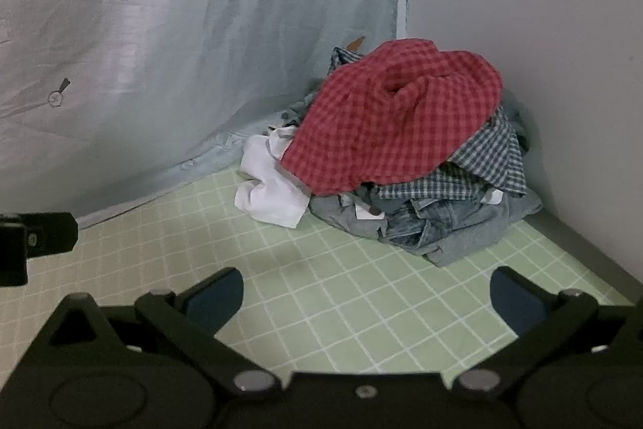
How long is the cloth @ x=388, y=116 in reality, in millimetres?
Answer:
The length of the cloth @ x=388, y=116 is about 300 millimetres.
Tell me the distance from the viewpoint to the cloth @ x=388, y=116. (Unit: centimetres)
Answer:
In camera coordinates, the cloth @ x=388, y=116 has a depth of 47.7 centimetres.
